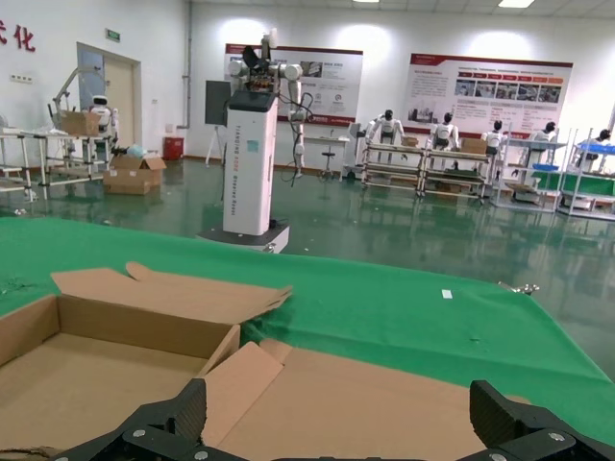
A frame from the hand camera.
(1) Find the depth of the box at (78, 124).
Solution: Looks like 182.8 in.
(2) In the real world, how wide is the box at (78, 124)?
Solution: It's about 11.6 in across.
